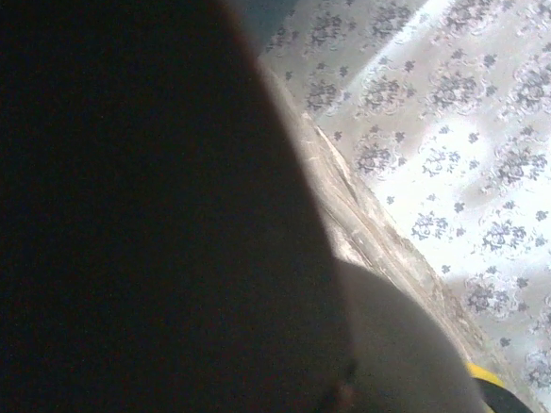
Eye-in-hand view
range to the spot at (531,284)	43.2 cm
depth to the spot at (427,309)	42.3 cm
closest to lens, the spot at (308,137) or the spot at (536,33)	the spot at (536,33)
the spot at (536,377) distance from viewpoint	45.6 cm
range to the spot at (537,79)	37.9 cm
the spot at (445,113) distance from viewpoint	43.6 cm
